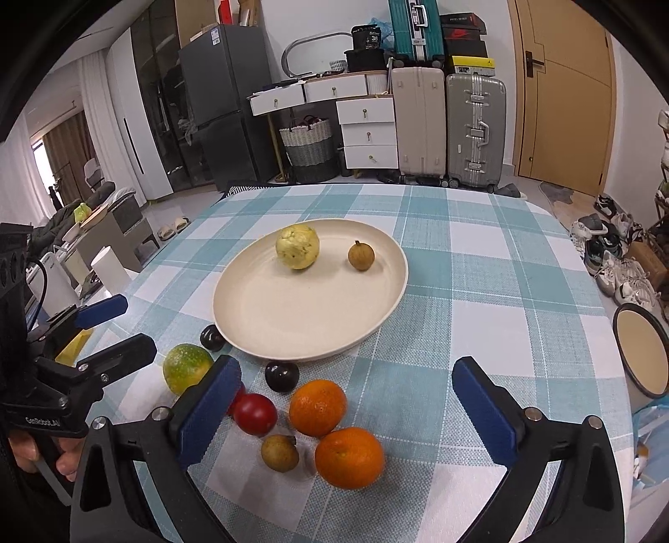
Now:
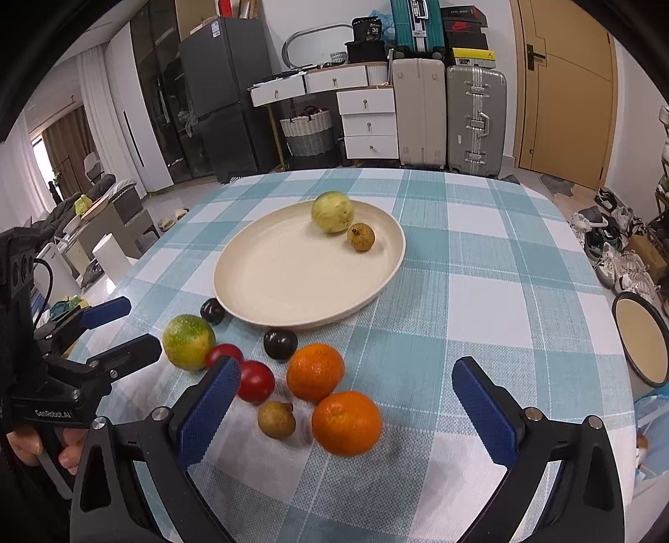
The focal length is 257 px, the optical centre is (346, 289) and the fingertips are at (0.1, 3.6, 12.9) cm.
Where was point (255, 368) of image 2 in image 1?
[257, 402]
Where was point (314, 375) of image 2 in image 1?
[317, 413]
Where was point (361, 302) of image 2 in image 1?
[364, 336]
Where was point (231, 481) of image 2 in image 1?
[236, 509]
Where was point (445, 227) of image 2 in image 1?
[448, 249]
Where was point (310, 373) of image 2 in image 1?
[313, 411]
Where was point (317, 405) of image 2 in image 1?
[320, 441]
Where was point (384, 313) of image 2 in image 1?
[386, 343]
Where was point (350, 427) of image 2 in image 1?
[353, 464]
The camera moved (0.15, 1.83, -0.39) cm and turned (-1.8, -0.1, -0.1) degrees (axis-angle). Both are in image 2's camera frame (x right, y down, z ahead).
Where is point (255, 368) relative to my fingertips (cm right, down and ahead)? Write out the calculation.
Same point in image 1: (257, 402)
Lens distortion: too large to triangulate
Depth by eye ≈ 16.2 cm
Right of the camera ≈ -6.2 cm
Down from the camera ≈ 5.4 cm
Offset = (right, down, depth) − fingertips = (-6.2, 5.4, 16.2) − (0.1, 3.6, 12.9) = (-6.3, 1.8, 3.3) cm
Is that point where the fingertips would close? no
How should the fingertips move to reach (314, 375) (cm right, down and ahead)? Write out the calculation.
Same point in image 1: (317, 413)
Lens distortion: too large to triangulate
Depth by eye ≈ 14.4 cm
Right of the camera ≈ -1.9 cm
Down from the camera ≈ 5.1 cm
Offset = (right, down, depth) − fingertips = (-1.9, 5.1, 14.4) − (0.1, 3.6, 12.9) = (-2.0, 1.5, 1.5) cm
Is that point where the fingertips would close? maybe
